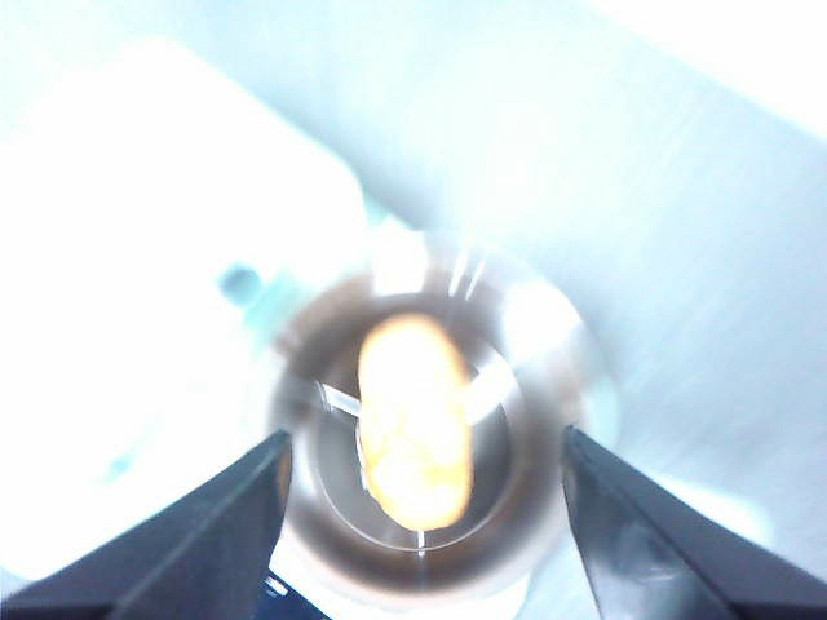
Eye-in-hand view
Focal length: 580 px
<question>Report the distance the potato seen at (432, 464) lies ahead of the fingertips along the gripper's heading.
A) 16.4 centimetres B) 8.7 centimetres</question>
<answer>B)</answer>
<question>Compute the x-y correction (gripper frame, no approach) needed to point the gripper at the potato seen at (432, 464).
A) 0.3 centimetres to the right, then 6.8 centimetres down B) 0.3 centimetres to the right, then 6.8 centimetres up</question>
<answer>A)</answer>
